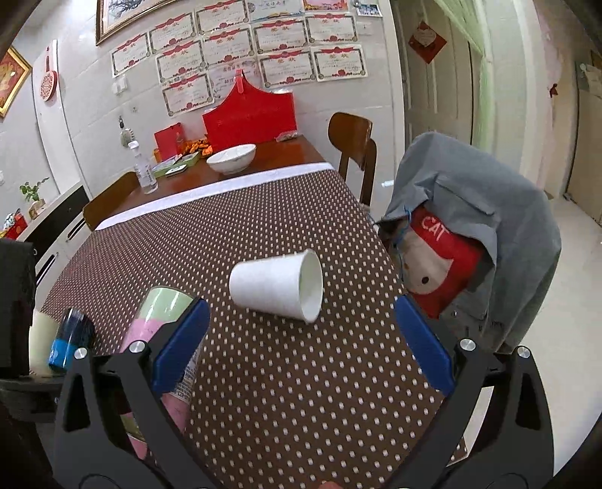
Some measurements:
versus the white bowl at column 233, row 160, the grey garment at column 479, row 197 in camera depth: closer
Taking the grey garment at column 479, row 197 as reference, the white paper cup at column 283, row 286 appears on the left side in the photo.
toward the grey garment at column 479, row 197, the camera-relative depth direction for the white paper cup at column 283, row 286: farther
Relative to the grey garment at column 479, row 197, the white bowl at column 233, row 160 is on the left in the image.
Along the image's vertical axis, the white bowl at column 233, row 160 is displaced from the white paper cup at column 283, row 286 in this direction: up.
